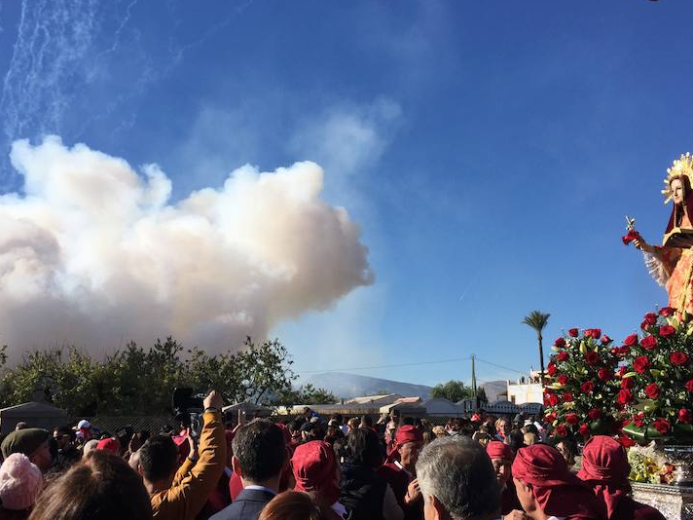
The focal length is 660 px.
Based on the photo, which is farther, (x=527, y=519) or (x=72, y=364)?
(x=72, y=364)

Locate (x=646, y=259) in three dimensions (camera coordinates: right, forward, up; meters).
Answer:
(4.22, 9.27, 0.01)

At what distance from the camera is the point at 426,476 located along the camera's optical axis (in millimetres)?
2610

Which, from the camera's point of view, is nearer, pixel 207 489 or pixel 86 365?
pixel 207 489

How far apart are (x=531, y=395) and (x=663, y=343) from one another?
225 ft

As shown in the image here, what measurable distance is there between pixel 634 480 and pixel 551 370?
5.20 ft

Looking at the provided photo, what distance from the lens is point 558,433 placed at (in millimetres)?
7387

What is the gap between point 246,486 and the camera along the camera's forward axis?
3.36 meters

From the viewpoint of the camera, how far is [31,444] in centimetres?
523

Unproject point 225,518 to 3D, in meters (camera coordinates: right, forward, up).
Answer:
(-0.57, 3.10, -1.21)

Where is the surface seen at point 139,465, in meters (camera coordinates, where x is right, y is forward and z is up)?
(-1.39, 4.44, -1.39)

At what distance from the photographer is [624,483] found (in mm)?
3980

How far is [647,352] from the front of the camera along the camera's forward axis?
6480 mm

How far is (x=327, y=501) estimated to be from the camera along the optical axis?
4.19m

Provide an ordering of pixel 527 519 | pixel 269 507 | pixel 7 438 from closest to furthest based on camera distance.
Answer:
1. pixel 269 507
2. pixel 527 519
3. pixel 7 438

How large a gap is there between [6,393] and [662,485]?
37.3 metres

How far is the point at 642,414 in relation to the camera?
6.09 m

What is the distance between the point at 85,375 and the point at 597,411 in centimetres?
3366

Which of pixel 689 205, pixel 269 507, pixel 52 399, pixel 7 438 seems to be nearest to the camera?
pixel 269 507

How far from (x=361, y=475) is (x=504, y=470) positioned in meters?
1.21

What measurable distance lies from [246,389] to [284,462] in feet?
132

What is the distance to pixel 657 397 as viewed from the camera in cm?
606

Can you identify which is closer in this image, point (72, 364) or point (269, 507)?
point (269, 507)
